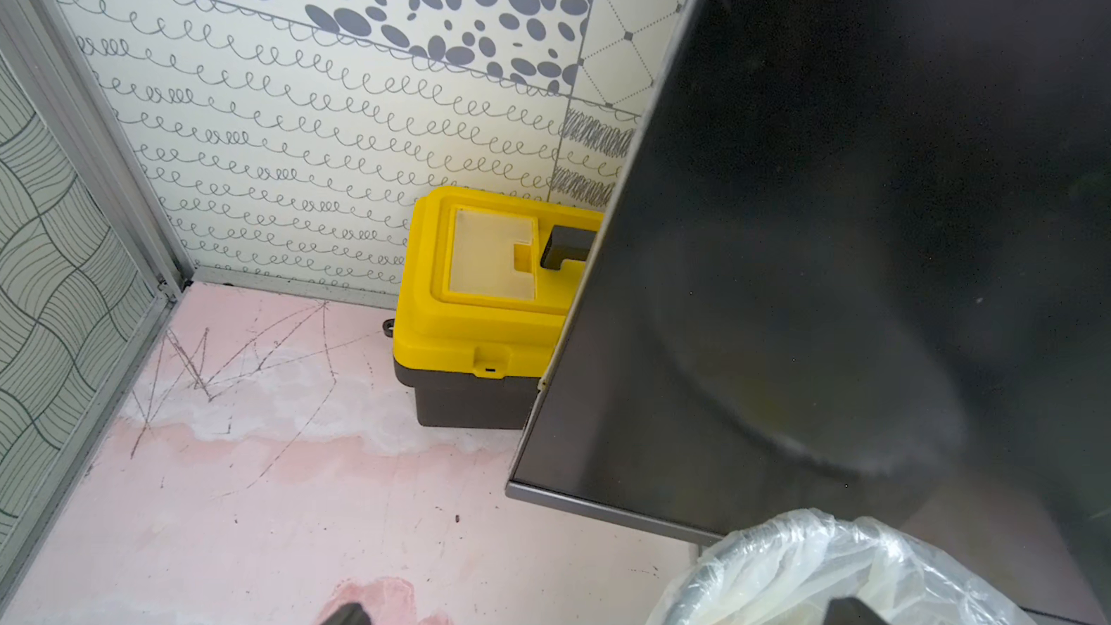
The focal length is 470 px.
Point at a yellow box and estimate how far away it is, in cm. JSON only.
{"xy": [479, 322], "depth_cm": 36.6}
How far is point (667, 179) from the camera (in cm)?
13.7
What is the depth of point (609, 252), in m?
0.16
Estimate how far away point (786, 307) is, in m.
0.17
